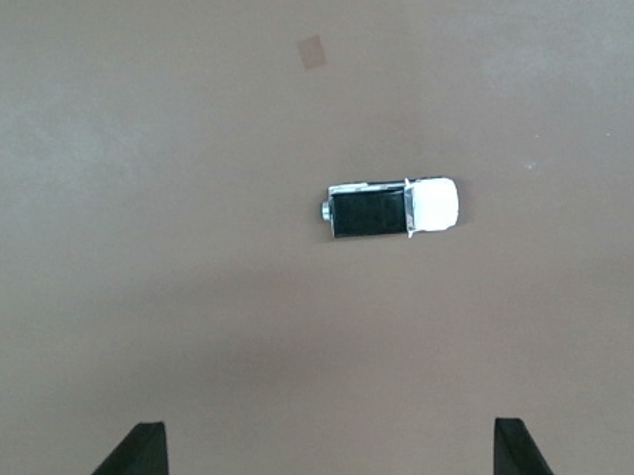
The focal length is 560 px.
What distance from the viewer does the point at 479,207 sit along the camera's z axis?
1.793ft

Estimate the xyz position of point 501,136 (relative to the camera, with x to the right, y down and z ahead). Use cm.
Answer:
(18.3, -10.0, 53.1)

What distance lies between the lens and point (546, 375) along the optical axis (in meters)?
0.566

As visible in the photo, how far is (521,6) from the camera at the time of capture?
0.507m

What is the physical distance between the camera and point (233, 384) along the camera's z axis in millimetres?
616

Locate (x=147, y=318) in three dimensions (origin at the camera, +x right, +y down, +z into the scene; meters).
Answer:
(-0.180, 0.087, 0.616)

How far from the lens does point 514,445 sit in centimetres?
12.9

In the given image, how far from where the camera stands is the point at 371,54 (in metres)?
0.535

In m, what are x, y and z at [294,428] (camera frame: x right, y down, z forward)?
(-0.023, 0.210, 0.615)

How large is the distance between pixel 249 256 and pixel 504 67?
12.59 inches

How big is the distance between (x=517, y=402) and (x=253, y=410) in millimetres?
286

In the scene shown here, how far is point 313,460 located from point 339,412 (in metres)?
0.064

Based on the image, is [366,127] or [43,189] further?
[43,189]

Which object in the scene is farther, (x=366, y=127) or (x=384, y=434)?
(x=384, y=434)

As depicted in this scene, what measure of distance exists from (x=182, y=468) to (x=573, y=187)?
523 millimetres

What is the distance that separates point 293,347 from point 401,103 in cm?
27.9

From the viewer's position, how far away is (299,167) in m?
0.565

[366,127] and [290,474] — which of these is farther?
[290,474]

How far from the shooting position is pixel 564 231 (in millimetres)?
538

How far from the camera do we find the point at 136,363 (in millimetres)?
627

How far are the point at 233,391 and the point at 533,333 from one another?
327 mm
